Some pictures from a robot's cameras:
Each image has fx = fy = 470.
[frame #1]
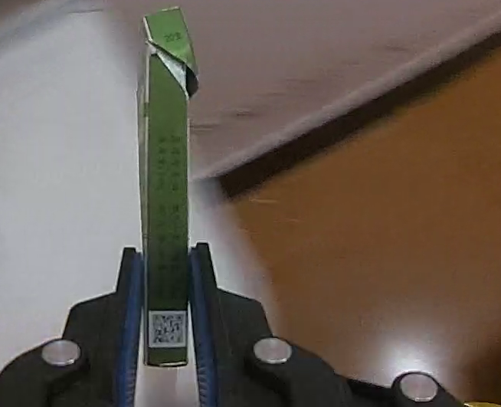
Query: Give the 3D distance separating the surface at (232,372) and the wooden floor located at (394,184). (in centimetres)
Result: 95.9 centimeters
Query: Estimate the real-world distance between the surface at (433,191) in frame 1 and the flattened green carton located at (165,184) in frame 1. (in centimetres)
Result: 93.4 centimeters
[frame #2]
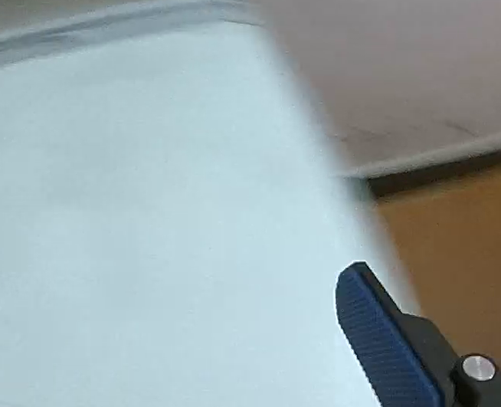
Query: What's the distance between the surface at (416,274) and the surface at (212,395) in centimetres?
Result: 85.8 centimeters
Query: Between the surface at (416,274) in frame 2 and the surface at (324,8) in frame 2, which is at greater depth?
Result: the surface at (416,274) in frame 2
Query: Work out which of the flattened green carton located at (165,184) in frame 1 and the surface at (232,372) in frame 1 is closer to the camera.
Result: the surface at (232,372) in frame 1
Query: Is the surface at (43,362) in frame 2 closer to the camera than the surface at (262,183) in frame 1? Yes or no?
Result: yes
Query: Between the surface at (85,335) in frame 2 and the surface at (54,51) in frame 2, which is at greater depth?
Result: the surface at (54,51) in frame 2
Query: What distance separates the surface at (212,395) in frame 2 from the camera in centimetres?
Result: 20.2 centimeters
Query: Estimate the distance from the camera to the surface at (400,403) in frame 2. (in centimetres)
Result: 8.4 centimeters
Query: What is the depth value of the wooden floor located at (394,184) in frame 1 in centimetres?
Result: 98.5 centimeters
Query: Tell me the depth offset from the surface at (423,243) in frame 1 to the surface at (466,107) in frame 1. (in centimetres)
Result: 17.4 centimeters
